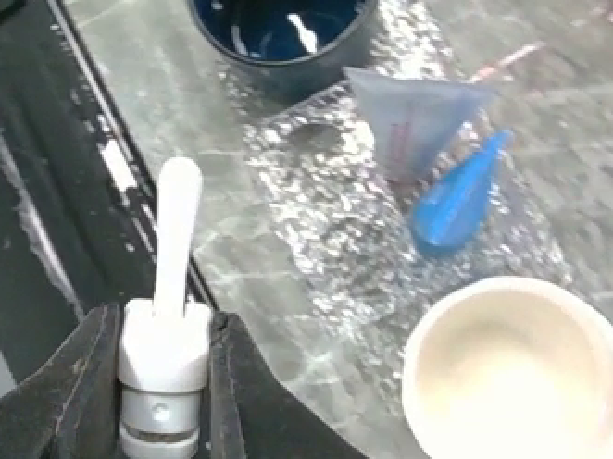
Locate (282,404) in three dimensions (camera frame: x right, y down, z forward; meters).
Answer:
(-0.003, 0.021, 0.096)

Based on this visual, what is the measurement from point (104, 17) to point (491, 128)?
0.23 meters

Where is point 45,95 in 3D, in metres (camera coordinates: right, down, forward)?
(-0.156, -0.080, 0.462)

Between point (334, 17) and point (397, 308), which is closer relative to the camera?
point (397, 308)

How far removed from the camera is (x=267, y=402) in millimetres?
96

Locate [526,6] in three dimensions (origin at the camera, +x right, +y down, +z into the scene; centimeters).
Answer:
(11.4, -11.8, 44.1)

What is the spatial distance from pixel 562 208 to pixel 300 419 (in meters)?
0.36

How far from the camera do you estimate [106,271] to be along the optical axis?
17.69 inches

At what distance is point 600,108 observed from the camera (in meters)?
0.43

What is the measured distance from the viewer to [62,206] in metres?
0.46

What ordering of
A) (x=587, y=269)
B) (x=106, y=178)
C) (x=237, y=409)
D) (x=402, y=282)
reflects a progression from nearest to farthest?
(x=237, y=409), (x=402, y=282), (x=587, y=269), (x=106, y=178)

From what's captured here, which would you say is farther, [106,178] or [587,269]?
[106,178]

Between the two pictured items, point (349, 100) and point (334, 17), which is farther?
point (334, 17)

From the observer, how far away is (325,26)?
1.440 feet

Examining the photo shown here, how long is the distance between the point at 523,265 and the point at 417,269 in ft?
0.32

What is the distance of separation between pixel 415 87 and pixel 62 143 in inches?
9.93

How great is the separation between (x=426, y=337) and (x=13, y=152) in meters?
0.28

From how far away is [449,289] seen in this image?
35.2cm

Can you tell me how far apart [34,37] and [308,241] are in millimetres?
230

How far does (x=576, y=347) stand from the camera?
1.078ft

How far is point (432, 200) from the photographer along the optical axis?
0.31 metres

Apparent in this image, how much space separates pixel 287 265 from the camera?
44.2 cm

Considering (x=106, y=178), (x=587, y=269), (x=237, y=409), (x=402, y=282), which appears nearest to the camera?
(x=237, y=409)
